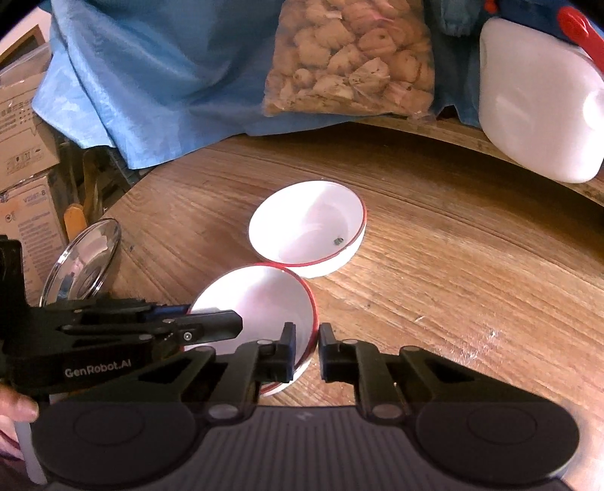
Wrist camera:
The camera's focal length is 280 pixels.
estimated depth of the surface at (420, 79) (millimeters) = 168
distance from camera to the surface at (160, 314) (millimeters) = 167
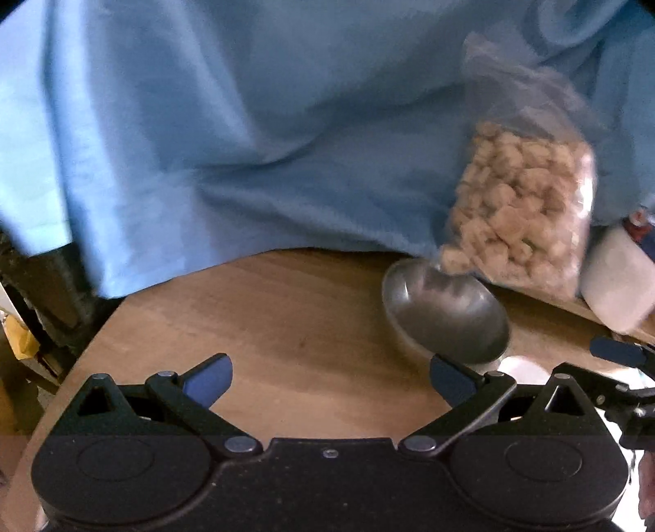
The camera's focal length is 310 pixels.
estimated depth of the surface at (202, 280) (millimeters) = 278
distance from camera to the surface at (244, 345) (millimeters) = 239
